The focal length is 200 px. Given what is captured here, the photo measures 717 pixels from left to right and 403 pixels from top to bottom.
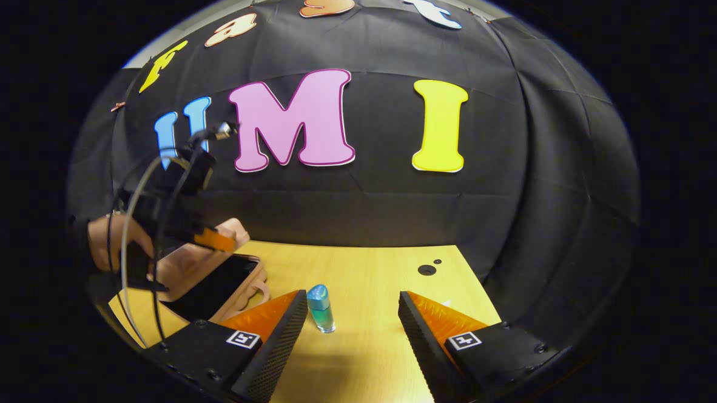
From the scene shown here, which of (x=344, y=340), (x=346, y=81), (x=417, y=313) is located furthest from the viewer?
(x=346, y=81)

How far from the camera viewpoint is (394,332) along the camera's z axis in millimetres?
298

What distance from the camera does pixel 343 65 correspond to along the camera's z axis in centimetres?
39.0

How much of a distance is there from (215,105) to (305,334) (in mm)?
730

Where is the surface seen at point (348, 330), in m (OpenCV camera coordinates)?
(-0.017, 0.292, 0.308)

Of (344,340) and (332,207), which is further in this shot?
(332,207)

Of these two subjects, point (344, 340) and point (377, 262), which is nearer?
point (344, 340)

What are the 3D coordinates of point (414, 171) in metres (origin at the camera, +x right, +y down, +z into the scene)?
(0.150, -0.093, 0.505)

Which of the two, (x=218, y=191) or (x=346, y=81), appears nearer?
(x=346, y=81)

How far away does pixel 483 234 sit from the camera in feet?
1.915

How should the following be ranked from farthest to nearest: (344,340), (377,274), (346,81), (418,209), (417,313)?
1. (418,209)
2. (377,274)
3. (346,81)
4. (344,340)
5. (417,313)

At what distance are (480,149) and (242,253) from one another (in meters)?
0.868

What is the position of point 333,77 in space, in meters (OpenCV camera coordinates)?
(-0.060, -0.363, 0.399)

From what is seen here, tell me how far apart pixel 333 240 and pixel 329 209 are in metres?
0.131

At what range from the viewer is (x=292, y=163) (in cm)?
49.0

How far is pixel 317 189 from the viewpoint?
1.732 feet

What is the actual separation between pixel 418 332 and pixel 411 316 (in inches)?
0.68

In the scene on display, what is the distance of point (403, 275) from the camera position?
1.597 ft

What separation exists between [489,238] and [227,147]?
94.0cm

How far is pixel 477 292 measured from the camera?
376 millimetres

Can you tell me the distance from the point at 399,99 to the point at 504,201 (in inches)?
19.79

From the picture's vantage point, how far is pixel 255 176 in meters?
0.505

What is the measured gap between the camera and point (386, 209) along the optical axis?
556 millimetres
